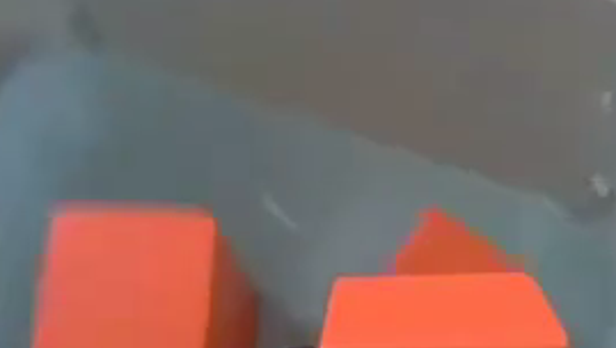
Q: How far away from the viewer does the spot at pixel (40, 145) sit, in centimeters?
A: The camera is 21.0 centimeters from the spot at pixel (40, 145).
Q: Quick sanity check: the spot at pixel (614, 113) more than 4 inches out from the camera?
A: yep
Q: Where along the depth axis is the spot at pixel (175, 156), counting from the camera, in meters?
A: The camera is 0.205 meters from the spot at pixel (175, 156).
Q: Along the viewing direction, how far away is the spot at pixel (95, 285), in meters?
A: The spot at pixel (95, 285) sits about 0.133 meters away.
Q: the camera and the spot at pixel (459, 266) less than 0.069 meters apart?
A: nope
